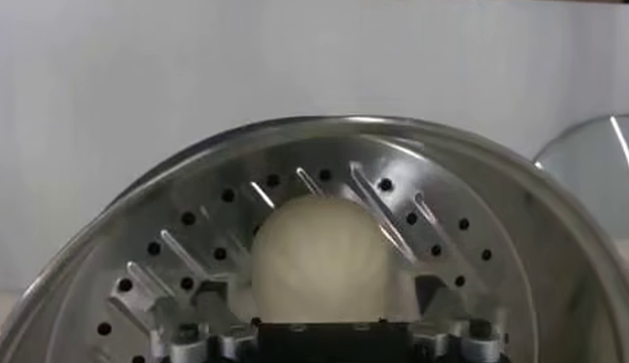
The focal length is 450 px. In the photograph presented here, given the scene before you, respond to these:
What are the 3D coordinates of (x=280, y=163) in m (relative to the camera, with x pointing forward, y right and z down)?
(0.247, -0.019, -0.010)

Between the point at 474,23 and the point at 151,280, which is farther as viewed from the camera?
the point at 474,23

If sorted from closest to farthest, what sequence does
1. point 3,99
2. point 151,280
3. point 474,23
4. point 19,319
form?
point 19,319
point 151,280
point 3,99
point 474,23

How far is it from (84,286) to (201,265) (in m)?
0.060

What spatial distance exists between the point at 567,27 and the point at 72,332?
0.479 metres

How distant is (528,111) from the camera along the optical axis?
43.4 centimetres

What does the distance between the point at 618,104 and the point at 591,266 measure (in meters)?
0.323

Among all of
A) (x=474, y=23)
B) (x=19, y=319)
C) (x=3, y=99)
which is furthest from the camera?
(x=474, y=23)

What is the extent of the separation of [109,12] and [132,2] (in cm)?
2.0

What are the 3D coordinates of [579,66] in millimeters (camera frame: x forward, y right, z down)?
(442, 260, -112)

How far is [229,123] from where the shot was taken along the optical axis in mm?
372

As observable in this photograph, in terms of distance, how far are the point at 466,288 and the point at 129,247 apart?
0.635 feet

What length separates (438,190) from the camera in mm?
246

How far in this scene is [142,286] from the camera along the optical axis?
9.12 inches

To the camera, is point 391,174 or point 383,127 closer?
point 383,127

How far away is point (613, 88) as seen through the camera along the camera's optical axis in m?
0.454

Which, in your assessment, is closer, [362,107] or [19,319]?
[19,319]

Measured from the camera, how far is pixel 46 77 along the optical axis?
33.7 cm

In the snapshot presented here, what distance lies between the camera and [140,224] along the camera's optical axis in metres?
0.228

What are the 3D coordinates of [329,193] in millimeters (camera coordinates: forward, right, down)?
(252, 8, 7)

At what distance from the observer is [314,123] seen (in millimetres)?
206

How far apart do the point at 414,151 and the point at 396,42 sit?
192mm

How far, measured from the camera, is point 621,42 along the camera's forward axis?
449mm
